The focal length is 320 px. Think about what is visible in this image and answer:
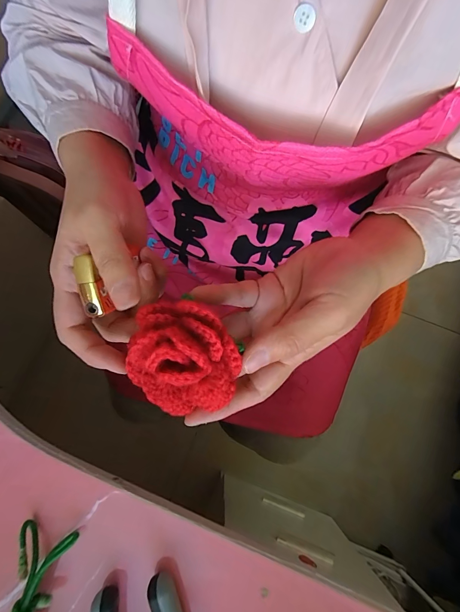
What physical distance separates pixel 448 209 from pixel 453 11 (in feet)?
0.44

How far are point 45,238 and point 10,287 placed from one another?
19.3cm

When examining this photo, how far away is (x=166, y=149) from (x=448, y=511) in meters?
0.96

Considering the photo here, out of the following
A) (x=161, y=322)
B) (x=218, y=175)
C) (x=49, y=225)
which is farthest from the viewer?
(x=49, y=225)

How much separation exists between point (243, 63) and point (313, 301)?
0.471 feet

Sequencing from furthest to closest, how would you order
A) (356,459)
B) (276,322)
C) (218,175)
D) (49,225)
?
(356,459), (49,225), (218,175), (276,322)

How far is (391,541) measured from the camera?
863 millimetres

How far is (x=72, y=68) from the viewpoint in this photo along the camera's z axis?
0.829 feet

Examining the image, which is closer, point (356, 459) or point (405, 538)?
point (405, 538)

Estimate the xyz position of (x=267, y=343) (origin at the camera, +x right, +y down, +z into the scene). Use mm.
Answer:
(20, 20, 170)

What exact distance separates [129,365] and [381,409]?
1169 millimetres

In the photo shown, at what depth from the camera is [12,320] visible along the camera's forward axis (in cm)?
92.2

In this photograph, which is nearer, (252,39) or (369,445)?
(252,39)

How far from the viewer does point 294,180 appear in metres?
0.24

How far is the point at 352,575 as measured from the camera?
622 millimetres

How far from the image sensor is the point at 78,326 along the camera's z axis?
0.634ft

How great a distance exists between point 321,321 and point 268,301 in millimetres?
53

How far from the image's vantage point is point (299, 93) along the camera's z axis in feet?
0.61

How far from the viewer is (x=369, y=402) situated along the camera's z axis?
1.18 m

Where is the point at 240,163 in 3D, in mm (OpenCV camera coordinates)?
(7, -99, 221)

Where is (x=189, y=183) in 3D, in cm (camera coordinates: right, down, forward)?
(-4.2, -12.6, 32.9)

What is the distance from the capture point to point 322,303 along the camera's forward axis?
0.18m
